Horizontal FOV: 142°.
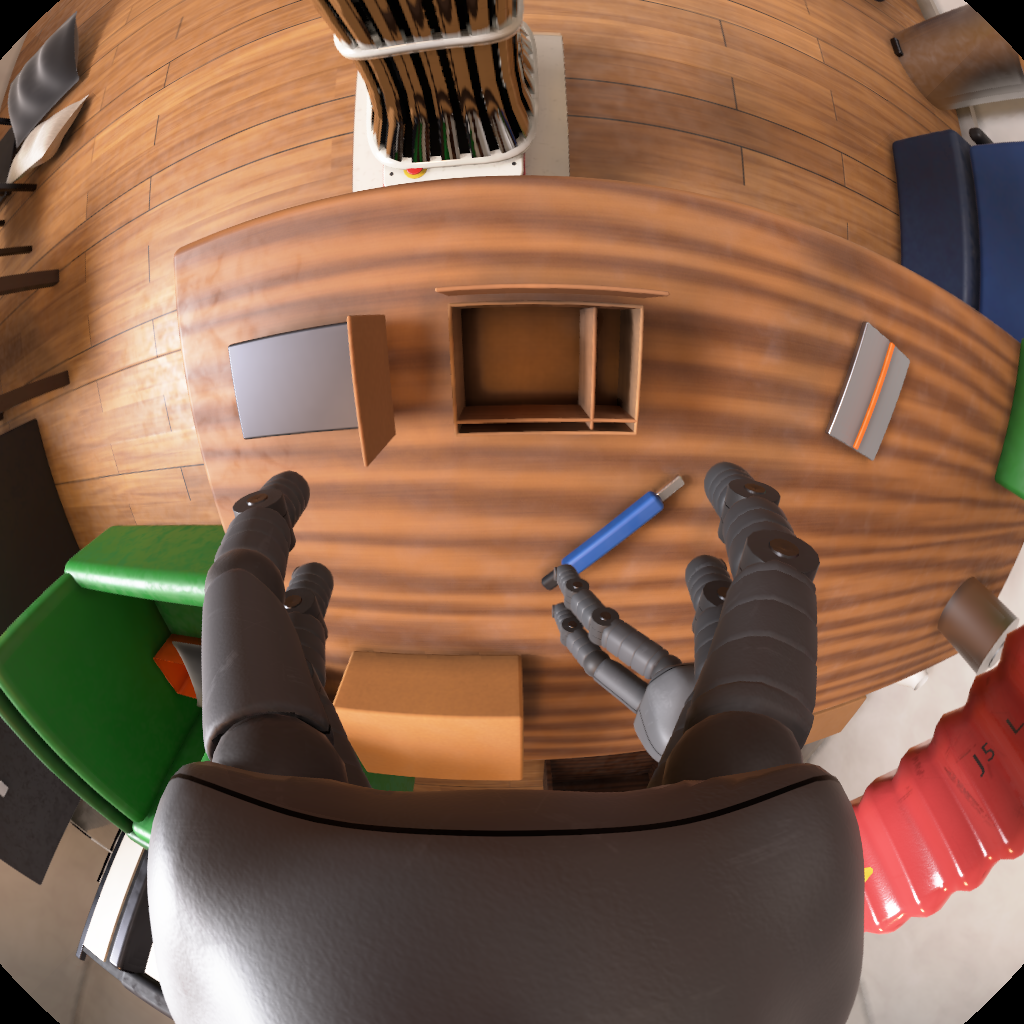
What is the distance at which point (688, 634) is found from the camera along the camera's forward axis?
0.48 meters

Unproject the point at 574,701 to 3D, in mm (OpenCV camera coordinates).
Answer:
(89, 269, 538)

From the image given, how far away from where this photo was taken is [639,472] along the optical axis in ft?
1.25

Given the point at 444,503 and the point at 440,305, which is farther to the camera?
the point at 444,503

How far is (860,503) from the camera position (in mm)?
399

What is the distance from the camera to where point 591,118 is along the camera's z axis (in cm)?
68.5

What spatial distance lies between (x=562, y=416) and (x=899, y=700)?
8.266 feet

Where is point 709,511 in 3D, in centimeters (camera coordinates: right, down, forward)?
(20.9, -0.1, 40.2)

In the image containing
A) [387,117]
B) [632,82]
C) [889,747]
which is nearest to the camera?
[387,117]

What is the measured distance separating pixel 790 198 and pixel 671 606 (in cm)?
120.7

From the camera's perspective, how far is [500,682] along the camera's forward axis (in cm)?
44.7

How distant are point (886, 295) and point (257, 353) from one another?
64.8 centimetres

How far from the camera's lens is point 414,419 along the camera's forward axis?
35.7cm

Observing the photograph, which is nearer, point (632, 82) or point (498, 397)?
point (498, 397)

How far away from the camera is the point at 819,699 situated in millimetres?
593

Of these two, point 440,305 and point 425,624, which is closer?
point 440,305

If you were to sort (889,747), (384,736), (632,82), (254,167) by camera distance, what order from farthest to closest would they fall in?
1. (889,747)
2. (254,167)
3. (632,82)
4. (384,736)

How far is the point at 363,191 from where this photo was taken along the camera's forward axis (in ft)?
0.86

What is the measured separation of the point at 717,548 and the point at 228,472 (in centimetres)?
55.0

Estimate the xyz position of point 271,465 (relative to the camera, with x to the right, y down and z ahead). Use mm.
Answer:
(-248, -48, 374)

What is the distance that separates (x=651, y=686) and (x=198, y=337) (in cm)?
49.0

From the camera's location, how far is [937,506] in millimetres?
402

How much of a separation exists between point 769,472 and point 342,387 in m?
0.42
